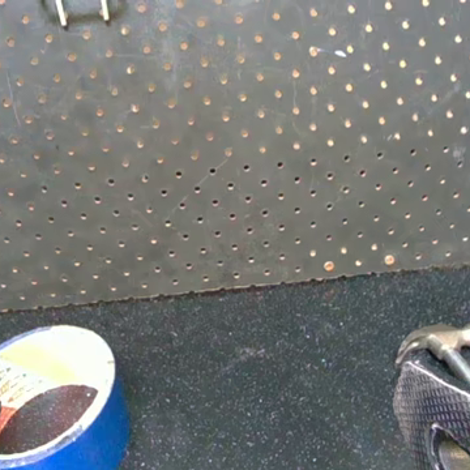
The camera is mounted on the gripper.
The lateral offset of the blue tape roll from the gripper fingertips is 5cm left.
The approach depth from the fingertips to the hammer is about 14cm.
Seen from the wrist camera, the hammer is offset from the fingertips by 16cm right.
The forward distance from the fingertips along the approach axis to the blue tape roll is 6cm.
